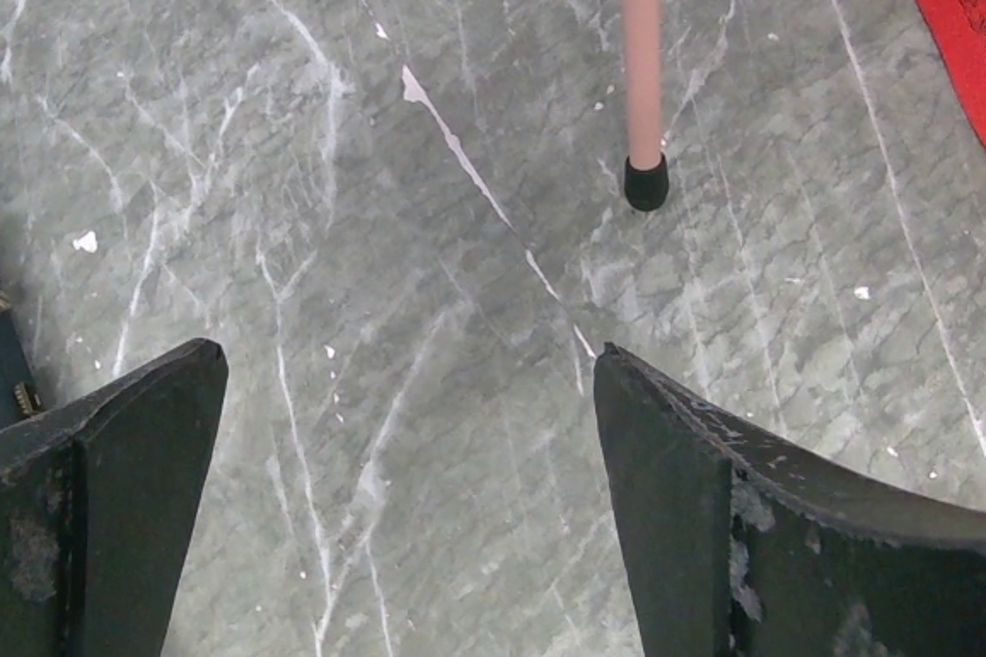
Prompt: If the camera swivels sideways, in which direction, left or right, does the pink tube-legged tripod near x=647, y=166 get centred before it is lost?
[A] right
[B] left
Response: A

Prompt: If the camera swivels sideways, in which direction, left or right, is the pink tube-legged tripod near x=647, y=166 lost before it is ever centred?
[A] left
[B] right
Response: A

